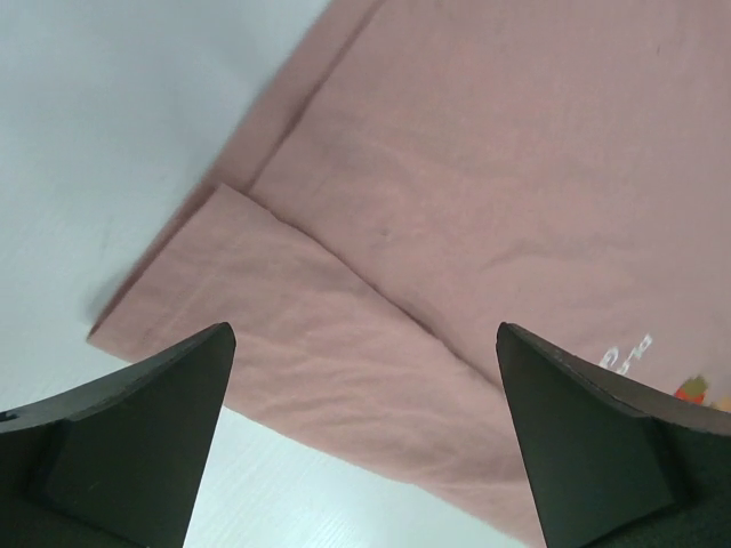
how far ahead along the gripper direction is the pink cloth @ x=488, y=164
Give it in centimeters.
~12.7 centimeters
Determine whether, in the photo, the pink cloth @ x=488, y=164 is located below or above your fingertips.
above
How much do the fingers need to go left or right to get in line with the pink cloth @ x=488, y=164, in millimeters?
71 millimeters to the right
